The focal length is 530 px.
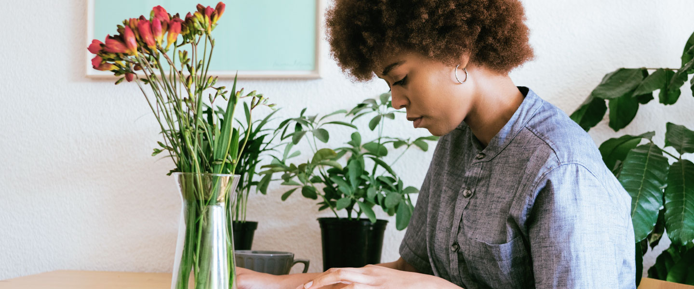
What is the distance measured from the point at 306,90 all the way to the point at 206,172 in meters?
0.85

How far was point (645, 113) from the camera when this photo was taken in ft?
4.25

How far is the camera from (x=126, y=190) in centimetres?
147

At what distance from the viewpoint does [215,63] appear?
1436 millimetres

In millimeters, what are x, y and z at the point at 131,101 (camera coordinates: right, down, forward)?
(-599, -120, 1468)

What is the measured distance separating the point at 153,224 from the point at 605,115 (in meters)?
1.21

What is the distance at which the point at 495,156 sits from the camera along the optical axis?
2.78 ft

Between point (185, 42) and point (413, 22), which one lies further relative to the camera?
point (413, 22)

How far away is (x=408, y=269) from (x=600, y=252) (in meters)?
0.45

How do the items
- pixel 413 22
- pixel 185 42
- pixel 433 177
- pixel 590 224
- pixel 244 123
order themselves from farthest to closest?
1. pixel 244 123
2. pixel 433 177
3. pixel 413 22
4. pixel 590 224
5. pixel 185 42

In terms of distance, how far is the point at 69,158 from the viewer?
58.8 inches

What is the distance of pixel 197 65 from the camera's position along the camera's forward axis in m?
0.59

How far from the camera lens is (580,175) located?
2.31 ft

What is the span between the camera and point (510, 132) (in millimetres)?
822

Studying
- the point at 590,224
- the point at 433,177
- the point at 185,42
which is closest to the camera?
the point at 185,42

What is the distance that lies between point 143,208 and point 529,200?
1.10 m

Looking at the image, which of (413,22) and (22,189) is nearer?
(413,22)

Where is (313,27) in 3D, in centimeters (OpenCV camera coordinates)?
(-9, -31, 140)

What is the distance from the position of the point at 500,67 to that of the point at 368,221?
1.58 feet

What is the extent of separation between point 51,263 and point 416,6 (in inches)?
50.4

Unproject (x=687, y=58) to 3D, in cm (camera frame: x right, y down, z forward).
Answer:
(70, -18, 108)

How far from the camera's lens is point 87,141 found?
1.49 m

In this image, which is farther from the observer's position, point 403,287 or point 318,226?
point 318,226
